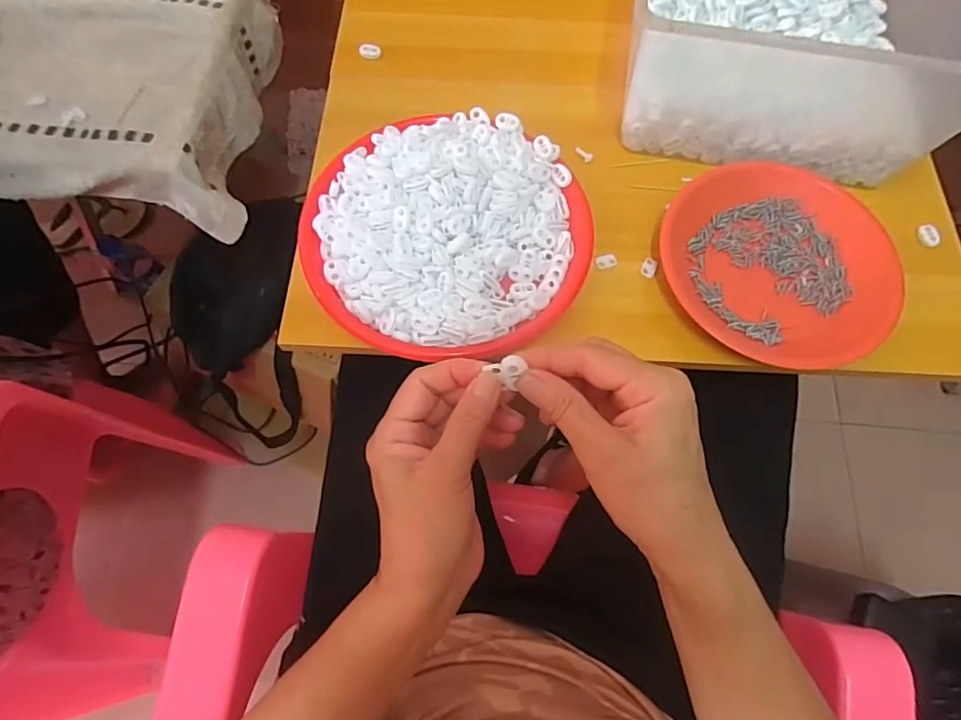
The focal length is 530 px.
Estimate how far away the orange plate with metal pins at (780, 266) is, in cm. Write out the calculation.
Endpoints: (660, 266), (902, 266)
Real span ≈ 20.9 cm
Span in the image = 902 - 660 = 242 px
Distance from the camera = focal length × real span / span in the image = 530 × 20.9 / 242 = 45.8 cm
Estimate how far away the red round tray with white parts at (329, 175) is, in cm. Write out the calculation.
Endpoints: (297, 244), (595, 244)
Real span ≈ 25.4 cm
Span in the image = 595 - 297 = 298 px
Distance from the camera = focal length × real span / span in the image = 530 × 25.4 / 298 = 45.2 cm
